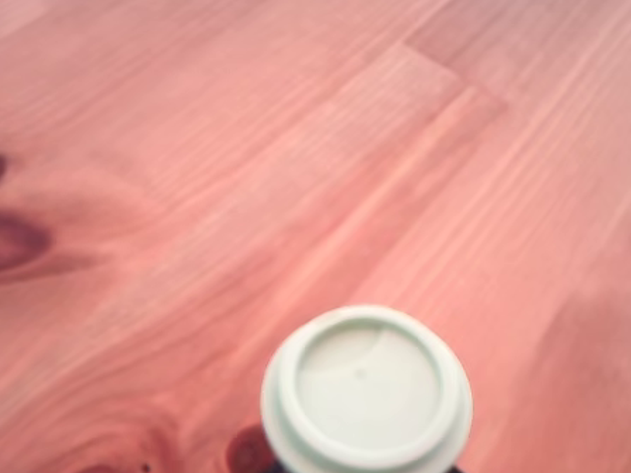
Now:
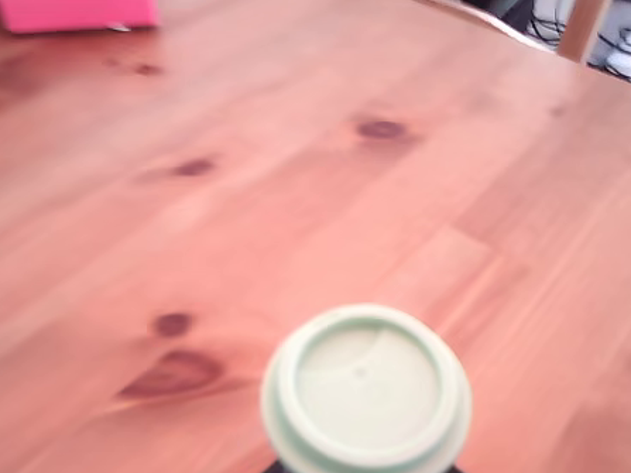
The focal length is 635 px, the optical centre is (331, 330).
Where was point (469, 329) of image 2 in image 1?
[423, 188]
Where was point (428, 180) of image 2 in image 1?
out of view
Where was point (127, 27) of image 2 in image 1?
out of view
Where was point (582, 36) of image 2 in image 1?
out of view
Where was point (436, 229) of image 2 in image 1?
[383, 47]
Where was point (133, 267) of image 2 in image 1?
out of view
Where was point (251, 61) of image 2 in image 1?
out of view
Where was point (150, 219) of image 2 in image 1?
out of view
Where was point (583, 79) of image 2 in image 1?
out of view
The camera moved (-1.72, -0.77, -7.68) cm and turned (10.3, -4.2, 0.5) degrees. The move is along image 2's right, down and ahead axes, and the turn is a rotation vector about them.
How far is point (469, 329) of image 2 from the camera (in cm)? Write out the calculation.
Same point in image 1: (423, 188)
Lens distortion: small
Without the rotation = (423, 188) rotated by (-10.3, 4.2, -0.5) degrees = (468, 302)
Shift in y = 302 - 329 = -27 px
Pixels from centre = 302 - 330 = -28 px
Depth = (focal length * move down - pixels from centre * move ahead) / shift = (635 * (-0.77) - (-28) * (-7.68)) / (-27) = (-488.95 - 215.04) / (-27) = -703.99 / (-27) = 26.1 cm
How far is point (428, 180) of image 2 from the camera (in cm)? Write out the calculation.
Same point in image 1: out of view, so can't triangulate
Estimated depth ~ 33.3 cm
